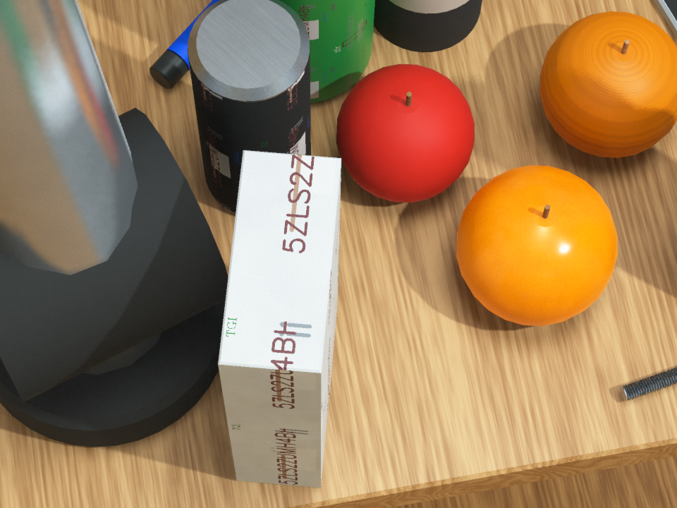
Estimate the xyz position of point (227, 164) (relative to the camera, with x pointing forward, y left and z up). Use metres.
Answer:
(0.837, 0.052, 0.041)

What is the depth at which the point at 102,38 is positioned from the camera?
0.929 m

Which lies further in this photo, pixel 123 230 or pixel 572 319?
pixel 572 319

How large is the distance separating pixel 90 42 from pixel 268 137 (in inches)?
5.15

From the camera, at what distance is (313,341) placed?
0.688 m

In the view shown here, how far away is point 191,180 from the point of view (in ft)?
2.950

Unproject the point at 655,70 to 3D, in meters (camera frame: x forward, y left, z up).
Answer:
(0.854, -0.150, 0.087)

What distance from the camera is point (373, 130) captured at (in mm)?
847

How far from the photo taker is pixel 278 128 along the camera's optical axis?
31.60 inches

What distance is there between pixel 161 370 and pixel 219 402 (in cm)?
4.3

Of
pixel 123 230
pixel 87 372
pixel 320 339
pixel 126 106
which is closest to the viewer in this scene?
pixel 320 339

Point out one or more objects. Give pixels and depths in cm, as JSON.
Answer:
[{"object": "box", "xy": [281, 316], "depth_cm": 69.1}]

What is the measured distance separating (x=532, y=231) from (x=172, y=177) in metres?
0.172

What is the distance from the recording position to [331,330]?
0.798 meters

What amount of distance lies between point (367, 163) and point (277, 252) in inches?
6.37

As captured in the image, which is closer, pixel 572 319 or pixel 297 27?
pixel 297 27

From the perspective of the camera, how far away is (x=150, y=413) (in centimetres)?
82.0

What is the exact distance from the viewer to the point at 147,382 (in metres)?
0.822
